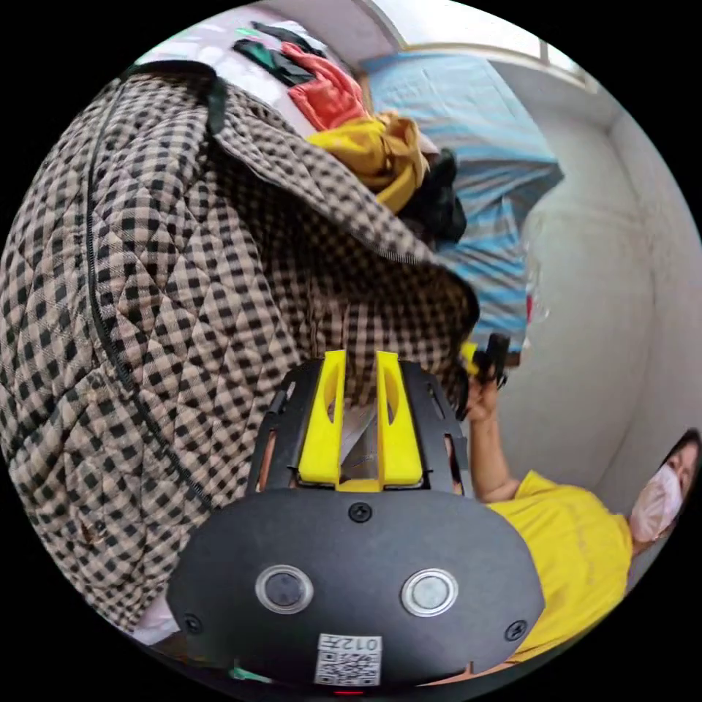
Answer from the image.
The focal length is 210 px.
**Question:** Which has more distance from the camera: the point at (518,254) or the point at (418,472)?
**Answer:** The point at (518,254)

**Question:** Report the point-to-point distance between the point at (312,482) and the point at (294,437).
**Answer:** 0.018 meters

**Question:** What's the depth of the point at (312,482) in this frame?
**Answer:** 0.062 meters

